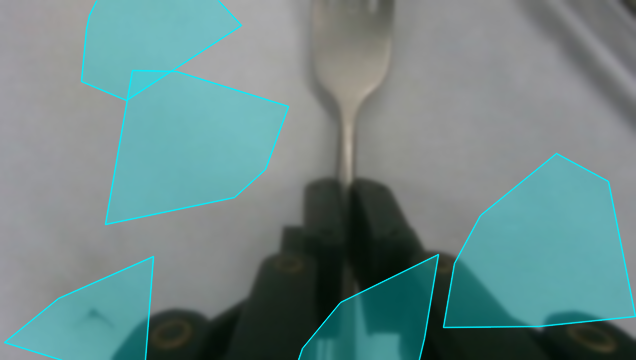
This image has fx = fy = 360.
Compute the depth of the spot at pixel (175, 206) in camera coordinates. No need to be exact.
About 12 centimetres
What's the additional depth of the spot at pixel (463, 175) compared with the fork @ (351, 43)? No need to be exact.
About 3 centimetres
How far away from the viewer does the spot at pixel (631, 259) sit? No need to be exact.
About 12 centimetres
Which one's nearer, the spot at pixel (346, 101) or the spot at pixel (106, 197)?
The spot at pixel (346, 101)
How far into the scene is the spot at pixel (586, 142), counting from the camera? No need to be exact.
About 12 centimetres
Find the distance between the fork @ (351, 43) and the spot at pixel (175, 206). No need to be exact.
About 8 centimetres
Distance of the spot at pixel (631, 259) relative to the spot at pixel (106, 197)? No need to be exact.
About 18 centimetres
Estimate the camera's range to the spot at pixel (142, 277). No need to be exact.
About 12 centimetres
